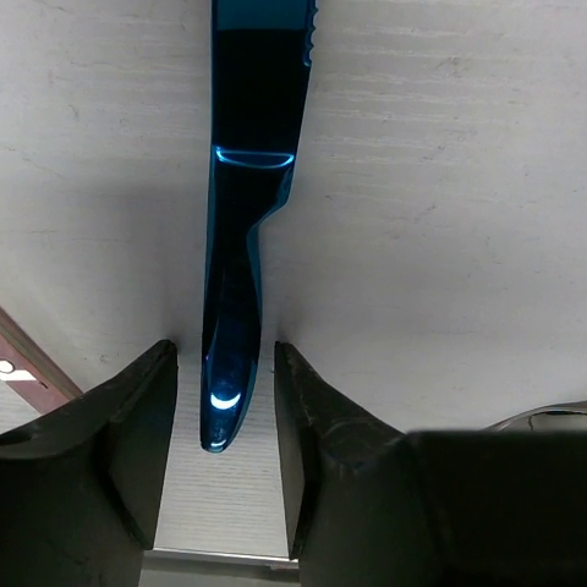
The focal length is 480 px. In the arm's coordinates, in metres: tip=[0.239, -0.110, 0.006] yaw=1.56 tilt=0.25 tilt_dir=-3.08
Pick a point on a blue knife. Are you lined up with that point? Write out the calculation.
Blue knife: pixel (263, 45)
Spot straight below the gripper: (224, 352)
Offset right in the image ~ 0.010 m
Offset up in the image ~ 0.086 m
Image right, in the arm's axes = (cos(yaw), sin(yaw)) = (cos(1.56), sin(1.56)) = (0.011, 1.000)
Image up, in the arm's axes = (-sin(yaw), cos(yaw)) = (-1.000, 0.011)
Move = offset right * image right + offset up * image up = 0.010 * (0.011, 1.000) + 0.086 * (-1.000, 0.011) = (-0.086, 0.011) m
New position = tip + move = (0.239, -0.110) + (-0.086, 0.011) = (0.153, -0.099) m
Distance to move = sqrt((-0.086)**2 + 0.011**2) = 0.087 m
Lined up (within 0.02 m)? 0.087 >= 0.02, so no
